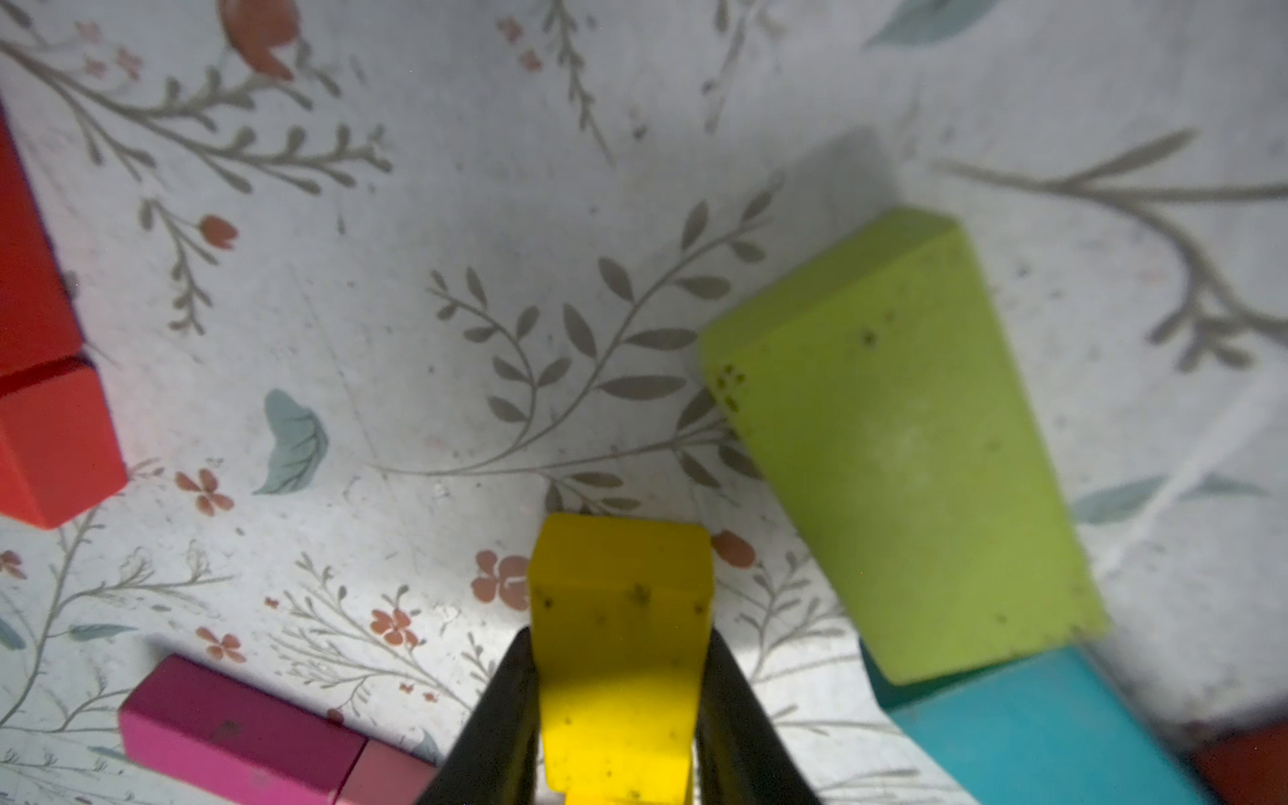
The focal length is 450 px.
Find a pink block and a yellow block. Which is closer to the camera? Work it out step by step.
Pink block: at (208, 730), depth ≈ 11.9 cm
Yellow block: at (619, 577), depth ≈ 7.3 cm
Comparison: 7.3 < 11.9
Closer to the camera: yellow block
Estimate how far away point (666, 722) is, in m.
0.085
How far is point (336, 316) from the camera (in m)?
0.074
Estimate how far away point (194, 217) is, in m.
0.070
